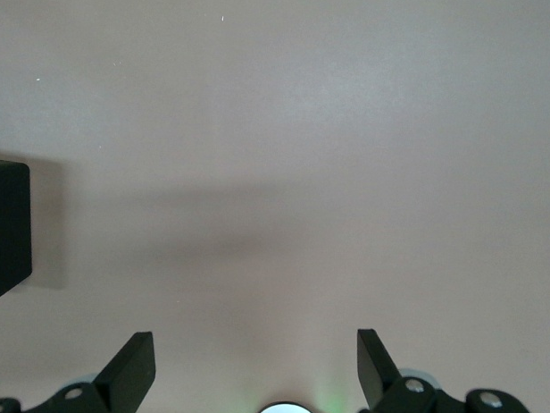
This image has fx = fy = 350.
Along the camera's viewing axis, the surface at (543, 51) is 21.8 inches out.
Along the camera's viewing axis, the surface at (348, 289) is 25.6 inches out.
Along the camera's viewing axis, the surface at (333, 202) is 24.4 inches out.
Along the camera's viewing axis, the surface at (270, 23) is 22.3 inches out.
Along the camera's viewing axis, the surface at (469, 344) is 26.0 inches out.
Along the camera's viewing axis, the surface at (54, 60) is 23.5 inches out.
